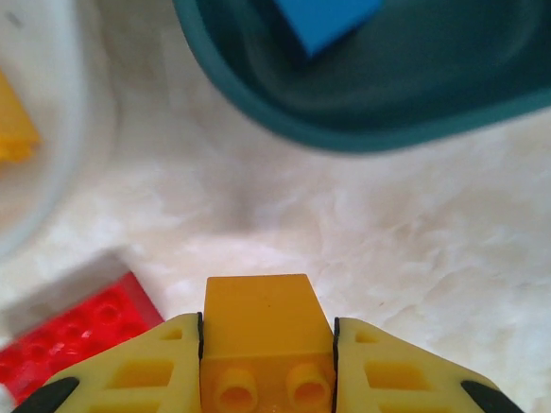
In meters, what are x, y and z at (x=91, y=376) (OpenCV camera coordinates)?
(-0.032, 0.029, 0.063)

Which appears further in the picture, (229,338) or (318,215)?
(318,215)

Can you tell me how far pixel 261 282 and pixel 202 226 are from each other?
0.071 meters

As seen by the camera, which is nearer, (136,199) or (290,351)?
(290,351)

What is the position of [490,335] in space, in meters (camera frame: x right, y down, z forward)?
(0.108, 0.065, 0.188)

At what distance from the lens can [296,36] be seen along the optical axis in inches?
5.10

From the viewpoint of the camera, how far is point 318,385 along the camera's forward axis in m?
0.066

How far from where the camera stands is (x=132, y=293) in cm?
15.5

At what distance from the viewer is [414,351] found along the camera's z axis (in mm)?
75

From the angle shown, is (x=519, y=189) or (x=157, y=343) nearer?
(x=157, y=343)

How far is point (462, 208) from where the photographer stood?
0.177 meters

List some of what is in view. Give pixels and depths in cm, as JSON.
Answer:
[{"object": "white tub", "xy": [60, 192], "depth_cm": 15.8}, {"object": "teal tub", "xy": [348, 133], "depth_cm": 10.2}, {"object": "orange-yellow lego", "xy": [257, 319], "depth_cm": 8.5}]

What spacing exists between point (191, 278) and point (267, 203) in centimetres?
4.9

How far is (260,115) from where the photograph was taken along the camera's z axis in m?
0.098

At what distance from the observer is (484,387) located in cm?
6.2

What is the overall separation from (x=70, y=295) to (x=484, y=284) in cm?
19.6

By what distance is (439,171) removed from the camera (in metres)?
0.174

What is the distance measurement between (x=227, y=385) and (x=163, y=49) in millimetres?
136
